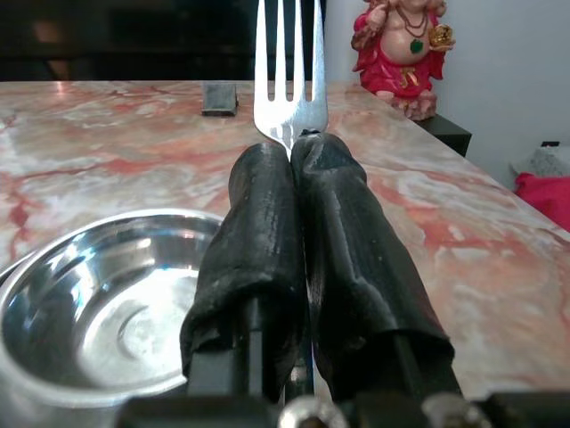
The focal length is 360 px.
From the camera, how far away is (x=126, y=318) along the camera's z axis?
0.765 ft

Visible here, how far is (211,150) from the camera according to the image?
49.5 centimetres

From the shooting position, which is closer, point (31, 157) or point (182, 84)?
point (31, 157)

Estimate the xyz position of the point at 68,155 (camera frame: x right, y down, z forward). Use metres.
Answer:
(-0.281, -0.069, 0.469)

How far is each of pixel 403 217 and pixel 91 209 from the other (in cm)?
31.6

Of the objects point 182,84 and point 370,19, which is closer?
point 182,84

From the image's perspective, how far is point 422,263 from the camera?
0.990 ft

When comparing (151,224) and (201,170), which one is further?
(201,170)

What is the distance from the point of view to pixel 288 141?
0.114m

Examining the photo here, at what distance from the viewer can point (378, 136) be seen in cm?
57.0

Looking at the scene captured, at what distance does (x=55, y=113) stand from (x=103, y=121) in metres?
0.107

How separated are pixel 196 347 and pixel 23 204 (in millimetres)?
384

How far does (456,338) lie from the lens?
236mm

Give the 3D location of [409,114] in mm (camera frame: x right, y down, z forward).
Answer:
(408, -299, 1132)

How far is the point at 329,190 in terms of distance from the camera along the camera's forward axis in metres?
0.074

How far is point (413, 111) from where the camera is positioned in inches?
44.78

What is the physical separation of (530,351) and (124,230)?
286 millimetres

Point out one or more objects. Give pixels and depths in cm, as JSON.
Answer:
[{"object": "bowl", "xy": [98, 304], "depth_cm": 23.2}, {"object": "fork", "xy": [290, 114], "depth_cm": 11.5}]
